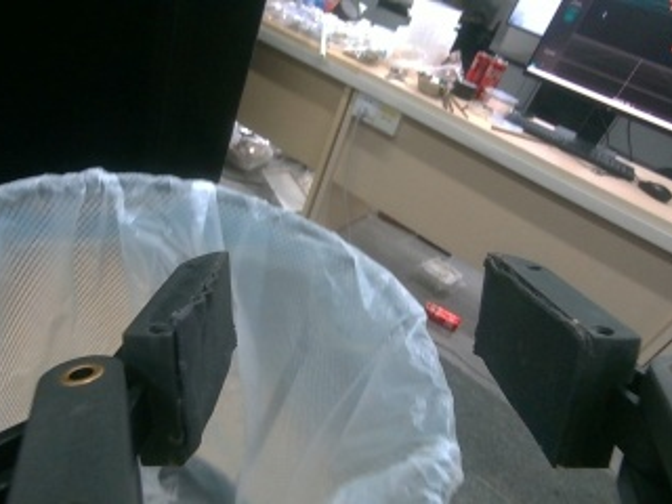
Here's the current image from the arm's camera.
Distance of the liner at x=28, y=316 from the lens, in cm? 24.5
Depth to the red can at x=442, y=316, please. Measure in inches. 66.5
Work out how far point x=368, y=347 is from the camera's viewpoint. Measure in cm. 23.5
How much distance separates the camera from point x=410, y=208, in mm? 1525
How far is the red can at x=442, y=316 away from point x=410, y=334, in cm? 152.5
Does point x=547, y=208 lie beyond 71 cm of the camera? yes
